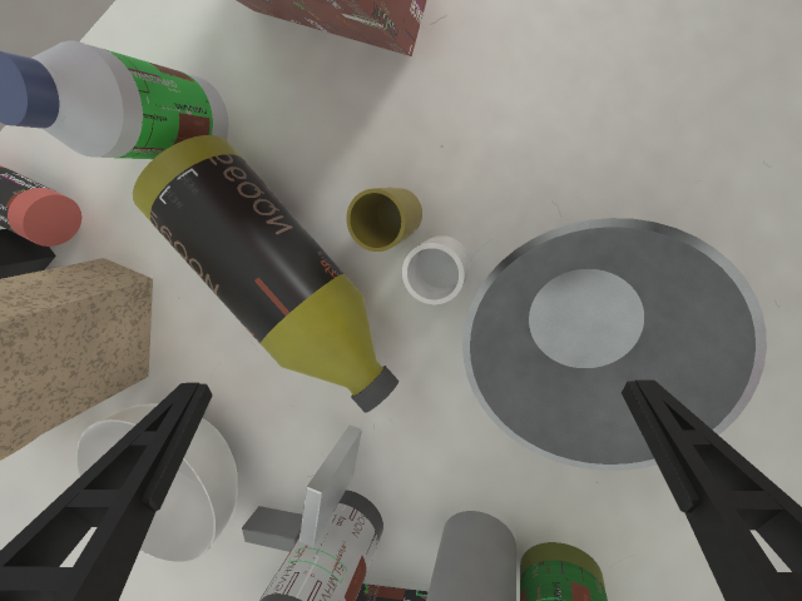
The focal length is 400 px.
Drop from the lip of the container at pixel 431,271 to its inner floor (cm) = 2.5
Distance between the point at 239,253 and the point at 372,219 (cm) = 8.2
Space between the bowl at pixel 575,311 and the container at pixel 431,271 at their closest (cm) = 1.7
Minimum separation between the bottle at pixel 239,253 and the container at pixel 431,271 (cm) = 3.0
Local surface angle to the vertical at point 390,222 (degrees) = 89
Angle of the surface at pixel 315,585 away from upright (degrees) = 0
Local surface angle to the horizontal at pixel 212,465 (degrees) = 83
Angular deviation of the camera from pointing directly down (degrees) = 24
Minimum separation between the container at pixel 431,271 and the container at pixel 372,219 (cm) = 0.8
